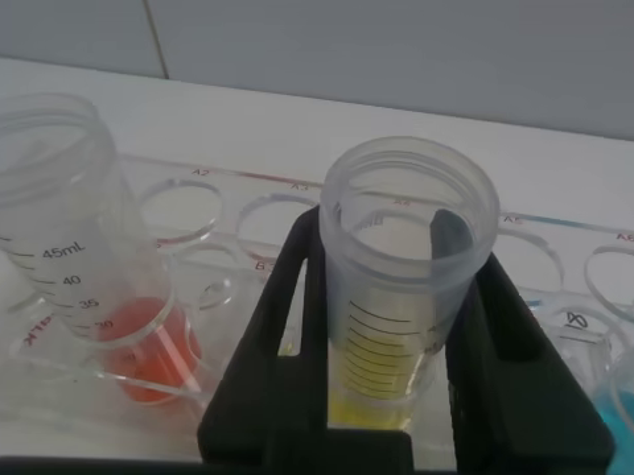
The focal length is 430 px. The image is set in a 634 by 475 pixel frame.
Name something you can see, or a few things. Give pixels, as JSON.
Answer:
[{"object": "clear rack", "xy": [231, 210]}]

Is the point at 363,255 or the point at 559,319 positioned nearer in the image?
the point at 363,255

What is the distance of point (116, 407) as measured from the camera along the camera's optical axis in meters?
0.171

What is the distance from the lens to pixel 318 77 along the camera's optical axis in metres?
0.312

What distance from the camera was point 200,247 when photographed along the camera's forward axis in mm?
231

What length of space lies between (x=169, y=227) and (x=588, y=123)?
28.5cm

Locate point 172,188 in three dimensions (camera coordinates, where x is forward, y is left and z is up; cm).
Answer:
(27.5, 9.0, 3.1)

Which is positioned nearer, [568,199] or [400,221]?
[400,221]

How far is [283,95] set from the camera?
32.6cm

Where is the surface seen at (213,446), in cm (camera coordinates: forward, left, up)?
(6.5, 1.6, -3.2)

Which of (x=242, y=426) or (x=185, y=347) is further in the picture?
(x=185, y=347)

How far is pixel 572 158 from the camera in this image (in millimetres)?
274

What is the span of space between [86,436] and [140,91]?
0.253m

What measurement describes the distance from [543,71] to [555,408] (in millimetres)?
268

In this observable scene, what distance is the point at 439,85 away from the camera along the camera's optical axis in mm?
294

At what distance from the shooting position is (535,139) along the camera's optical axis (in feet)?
0.950

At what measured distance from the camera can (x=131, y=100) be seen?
0.325 m

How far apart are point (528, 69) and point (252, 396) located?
284mm
